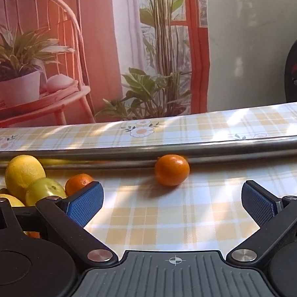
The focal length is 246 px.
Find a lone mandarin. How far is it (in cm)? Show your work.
Position in the image: (172, 170)
Endpoints: (154, 170), (190, 170)
Size in pixels = 190 − 154 = 36 px
True size ≈ 4.0 cm
Distance from the camera = focal length × true size / size in pixels = 246 × 4.0 / 36 = 27.3 cm
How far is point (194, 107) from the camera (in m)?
1.020
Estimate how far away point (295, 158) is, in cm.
29.5
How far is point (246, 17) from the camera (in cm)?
120.2
